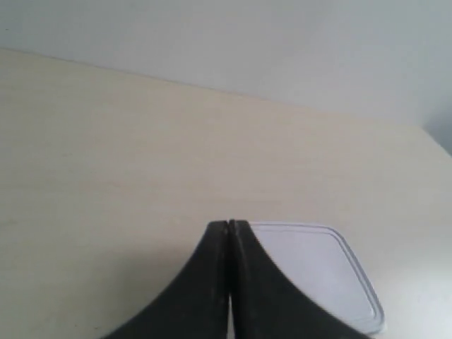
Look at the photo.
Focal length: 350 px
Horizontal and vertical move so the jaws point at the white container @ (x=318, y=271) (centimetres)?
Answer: right by 12.2 cm; down by 23.6 cm
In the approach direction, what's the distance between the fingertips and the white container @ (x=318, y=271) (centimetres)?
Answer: about 27.7 cm
